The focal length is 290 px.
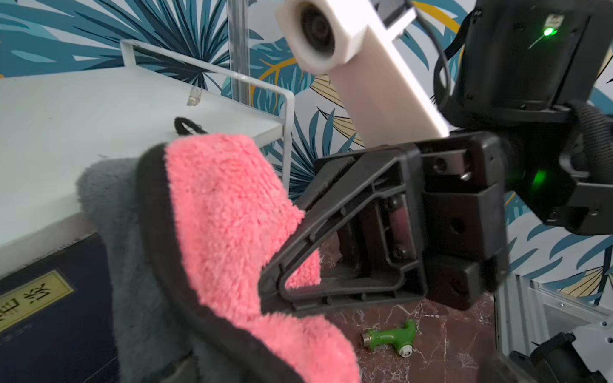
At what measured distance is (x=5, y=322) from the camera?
9.52 inches

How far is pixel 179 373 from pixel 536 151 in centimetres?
21.8

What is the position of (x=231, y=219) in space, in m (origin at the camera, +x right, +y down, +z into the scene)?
(-0.022, 0.008, 0.091)

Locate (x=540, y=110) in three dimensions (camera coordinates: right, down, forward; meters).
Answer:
(0.131, -0.042, 0.145)

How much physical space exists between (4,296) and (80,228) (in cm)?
19.0

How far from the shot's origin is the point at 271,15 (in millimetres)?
677

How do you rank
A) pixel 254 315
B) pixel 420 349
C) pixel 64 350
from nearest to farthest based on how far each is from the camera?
pixel 254 315 → pixel 64 350 → pixel 420 349

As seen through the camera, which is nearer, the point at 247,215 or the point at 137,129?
the point at 247,215

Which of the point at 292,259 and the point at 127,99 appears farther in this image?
the point at 127,99

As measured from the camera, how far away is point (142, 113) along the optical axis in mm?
235

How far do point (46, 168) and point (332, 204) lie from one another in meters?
0.154

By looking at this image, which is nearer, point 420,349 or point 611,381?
point 611,381

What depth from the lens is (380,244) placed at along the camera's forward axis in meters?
0.123

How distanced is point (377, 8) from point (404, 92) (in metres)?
0.033

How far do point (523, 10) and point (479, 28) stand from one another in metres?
0.022

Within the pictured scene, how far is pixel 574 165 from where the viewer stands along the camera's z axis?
15.6 centimetres

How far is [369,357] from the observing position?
0.446 metres

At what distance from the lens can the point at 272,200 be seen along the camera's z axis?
4.00 inches

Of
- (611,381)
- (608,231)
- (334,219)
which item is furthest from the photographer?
(611,381)

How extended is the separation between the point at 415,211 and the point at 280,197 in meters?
0.058

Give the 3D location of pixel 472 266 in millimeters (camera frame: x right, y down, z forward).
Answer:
(68, 29, 108)

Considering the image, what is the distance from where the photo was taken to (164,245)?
0.083 m

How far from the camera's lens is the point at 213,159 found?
3.59 inches
